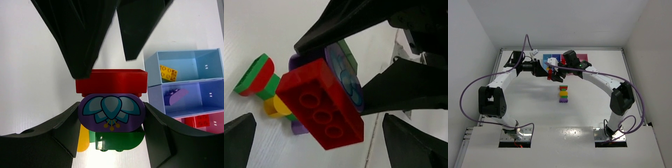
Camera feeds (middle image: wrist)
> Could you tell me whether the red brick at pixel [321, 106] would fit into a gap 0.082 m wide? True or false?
True
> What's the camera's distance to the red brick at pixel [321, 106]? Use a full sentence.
The camera sees the red brick at pixel [321, 106] at a depth of 5.7 in.
